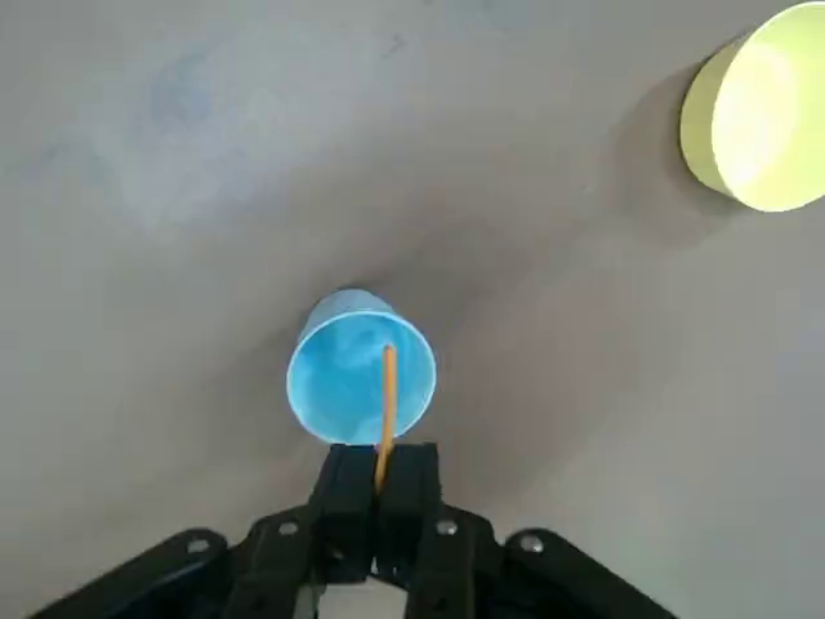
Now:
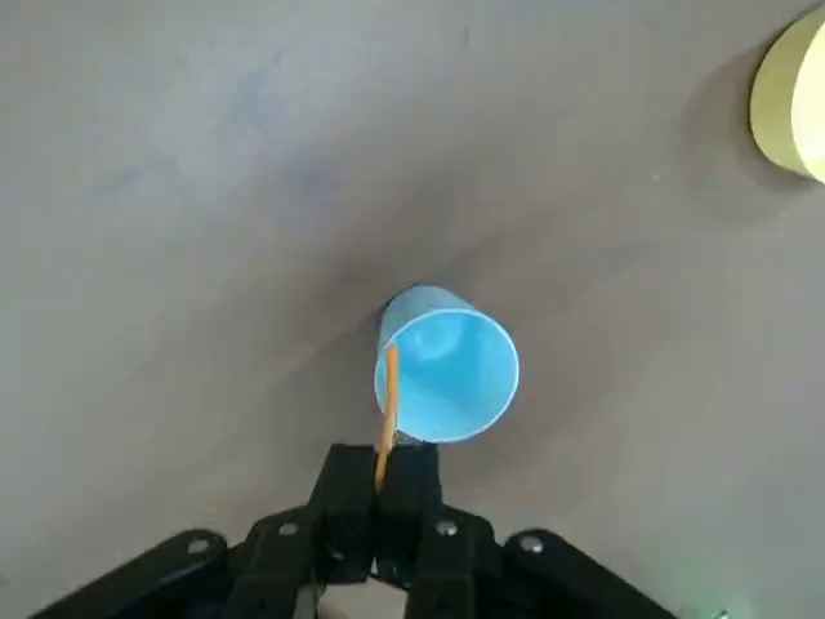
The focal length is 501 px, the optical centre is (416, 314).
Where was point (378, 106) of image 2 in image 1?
[305, 106]
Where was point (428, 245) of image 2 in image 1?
[356, 249]
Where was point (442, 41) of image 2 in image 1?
[372, 46]
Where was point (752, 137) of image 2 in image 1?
[684, 159]
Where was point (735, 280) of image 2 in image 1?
[670, 300]
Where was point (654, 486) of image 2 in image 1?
[591, 508]
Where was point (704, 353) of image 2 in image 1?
[640, 373]
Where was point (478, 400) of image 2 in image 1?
[395, 407]
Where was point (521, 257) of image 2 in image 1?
[452, 266]
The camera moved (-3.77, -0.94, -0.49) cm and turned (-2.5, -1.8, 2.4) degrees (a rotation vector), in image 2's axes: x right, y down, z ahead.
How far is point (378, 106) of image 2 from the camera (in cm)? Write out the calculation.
In image 1: (305, 106)
Lens distortion: small
With the camera's turn undone = (305, 106) rotated by (2.5, 1.8, -2.4) degrees = (310, 86)
Parallax in x = 310 - 378 = -68 px
Pixels from centre = 310 - 416 = -106 px
Depth = (focal length × move right - pixels from centre × move ahead) / parallax = (501 × (-3.77) - (-106) × (-0.49)) / (-68) = (-1888.77 - 51.94) / (-68) = -1940.71 / (-68) = 28.5 cm
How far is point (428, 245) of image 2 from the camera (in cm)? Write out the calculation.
In image 1: (356, 249)
Lens distortion: small
With the camera's turn undone = (356, 249) rotated by (2.5, 1.8, -2.4) degrees = (368, 229)
Parallax in x = 368 - 428 = -60 px
Pixels from centre = 368 - 416 = -48 px
Depth = (focal length × move right - pixels from centre × move ahead) / parallax = (501 × (-3.77) - (-48) × (-0.49)) / (-60) = (-1888.77 - 23.52) / (-60) = -1912.29 / (-60) = 31.9 cm
